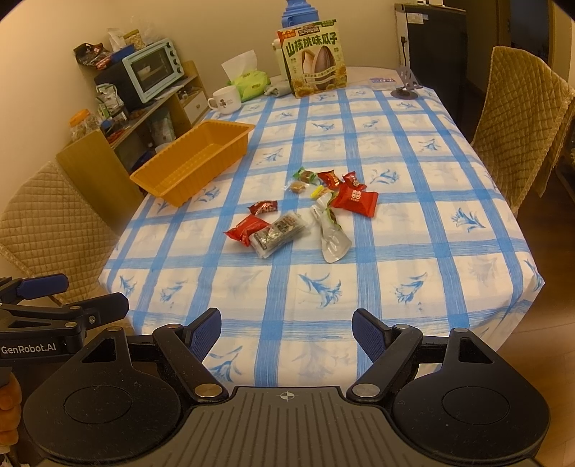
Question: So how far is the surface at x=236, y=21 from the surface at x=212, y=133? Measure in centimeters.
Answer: 103.8

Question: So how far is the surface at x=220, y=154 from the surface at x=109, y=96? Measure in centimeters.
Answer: 107.5

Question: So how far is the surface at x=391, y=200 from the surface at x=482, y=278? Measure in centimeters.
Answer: 19.5

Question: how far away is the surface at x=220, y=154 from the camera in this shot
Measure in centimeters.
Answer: 53.4

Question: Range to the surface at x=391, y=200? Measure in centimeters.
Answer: 41.7

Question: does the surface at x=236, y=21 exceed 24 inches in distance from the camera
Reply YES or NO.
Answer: YES.

